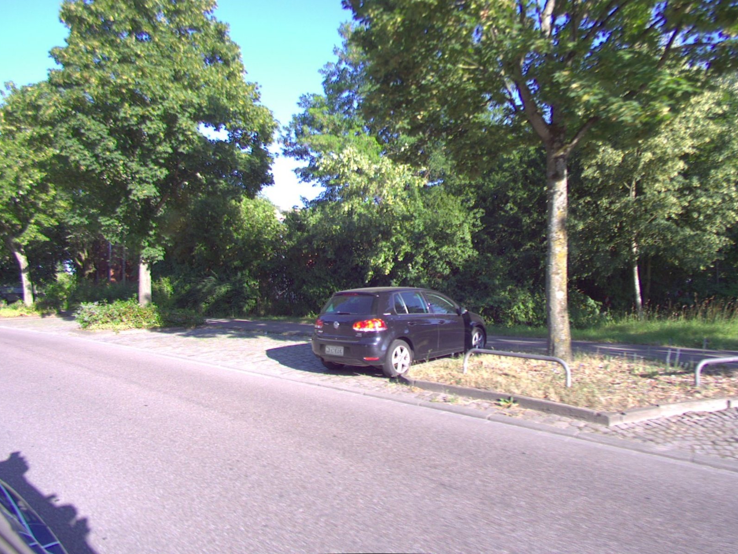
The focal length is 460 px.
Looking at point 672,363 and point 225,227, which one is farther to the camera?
point 225,227

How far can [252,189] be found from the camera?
747 inches

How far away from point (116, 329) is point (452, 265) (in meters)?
12.4

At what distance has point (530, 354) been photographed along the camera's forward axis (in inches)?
341

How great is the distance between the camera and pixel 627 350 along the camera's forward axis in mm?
9727

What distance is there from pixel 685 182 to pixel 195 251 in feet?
68.5

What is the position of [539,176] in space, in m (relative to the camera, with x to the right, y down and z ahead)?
(5.55, -3.18, 14.87)

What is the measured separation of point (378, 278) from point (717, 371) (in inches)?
498

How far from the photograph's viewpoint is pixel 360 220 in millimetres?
16626

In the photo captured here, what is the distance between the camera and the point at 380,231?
17.1 m

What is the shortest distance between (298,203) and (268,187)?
1295 centimetres

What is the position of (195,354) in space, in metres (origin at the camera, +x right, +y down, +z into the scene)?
(-4.23, 1.83, 11.29)

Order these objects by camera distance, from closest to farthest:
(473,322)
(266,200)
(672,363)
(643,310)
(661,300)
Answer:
(672,363) → (473,322) → (643,310) → (661,300) → (266,200)

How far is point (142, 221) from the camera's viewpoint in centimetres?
1732

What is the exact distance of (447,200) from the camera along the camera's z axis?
18324 millimetres

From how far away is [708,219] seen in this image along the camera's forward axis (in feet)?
40.8

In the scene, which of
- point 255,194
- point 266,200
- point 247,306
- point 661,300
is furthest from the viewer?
point 266,200

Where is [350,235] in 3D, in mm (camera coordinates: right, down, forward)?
(-722, -1609, 18156)

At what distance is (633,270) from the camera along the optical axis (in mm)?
13781

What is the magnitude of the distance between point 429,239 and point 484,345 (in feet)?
22.4

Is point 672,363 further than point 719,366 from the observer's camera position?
Yes

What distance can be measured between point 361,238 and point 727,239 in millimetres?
11429

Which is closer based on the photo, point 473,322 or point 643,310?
point 473,322
